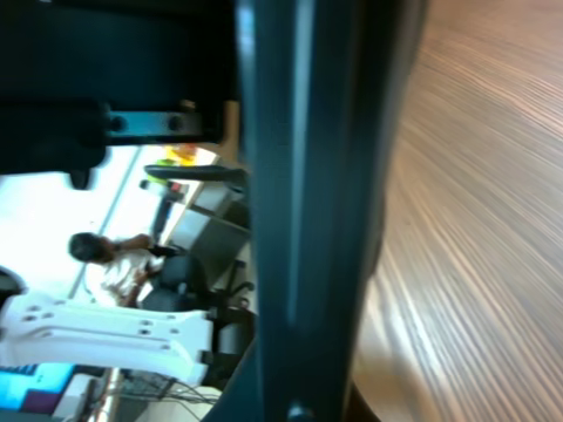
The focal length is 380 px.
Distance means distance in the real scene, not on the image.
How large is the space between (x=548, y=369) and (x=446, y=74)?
1.241 ft

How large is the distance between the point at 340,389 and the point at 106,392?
1.680 metres

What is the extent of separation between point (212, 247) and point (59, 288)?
140.9cm

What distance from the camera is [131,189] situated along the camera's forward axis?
2.770 metres

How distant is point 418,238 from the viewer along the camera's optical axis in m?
0.437

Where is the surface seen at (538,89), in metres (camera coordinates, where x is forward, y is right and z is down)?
(0.370, 0.259, -0.122)

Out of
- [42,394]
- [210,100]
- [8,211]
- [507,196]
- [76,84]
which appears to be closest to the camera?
[76,84]

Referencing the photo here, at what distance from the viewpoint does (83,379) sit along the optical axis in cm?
166.2

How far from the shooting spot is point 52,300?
381mm

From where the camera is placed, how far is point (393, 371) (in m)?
0.070

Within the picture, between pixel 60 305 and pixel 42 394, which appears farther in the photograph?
pixel 42 394

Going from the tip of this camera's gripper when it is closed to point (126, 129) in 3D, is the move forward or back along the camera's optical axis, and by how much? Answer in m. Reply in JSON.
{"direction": "forward", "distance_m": 0.038}

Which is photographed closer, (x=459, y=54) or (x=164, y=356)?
(x=164, y=356)

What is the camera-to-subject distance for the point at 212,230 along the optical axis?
2.648 meters

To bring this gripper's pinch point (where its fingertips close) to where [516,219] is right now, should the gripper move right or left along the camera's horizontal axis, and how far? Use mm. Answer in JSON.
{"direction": "right", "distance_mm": 213}

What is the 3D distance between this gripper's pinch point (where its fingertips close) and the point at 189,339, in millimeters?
341

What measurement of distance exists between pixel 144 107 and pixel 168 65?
0.055 ft

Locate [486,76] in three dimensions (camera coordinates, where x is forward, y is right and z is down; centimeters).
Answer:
(43.7, 24.1, -15.8)

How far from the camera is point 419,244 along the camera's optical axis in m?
0.433

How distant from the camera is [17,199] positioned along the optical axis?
2.732m

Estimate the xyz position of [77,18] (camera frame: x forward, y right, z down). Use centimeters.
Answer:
(11.3, -6.0, -5.7)

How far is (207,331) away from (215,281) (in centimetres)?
246.4

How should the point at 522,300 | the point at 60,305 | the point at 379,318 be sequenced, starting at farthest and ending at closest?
the point at 379,318 → the point at 60,305 → the point at 522,300

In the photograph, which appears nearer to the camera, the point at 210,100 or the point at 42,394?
the point at 210,100

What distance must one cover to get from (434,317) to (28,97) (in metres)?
0.379

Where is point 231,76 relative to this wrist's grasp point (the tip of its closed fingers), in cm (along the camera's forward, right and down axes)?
(4.2, -2.1, -8.3)

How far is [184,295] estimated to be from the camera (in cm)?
237.7
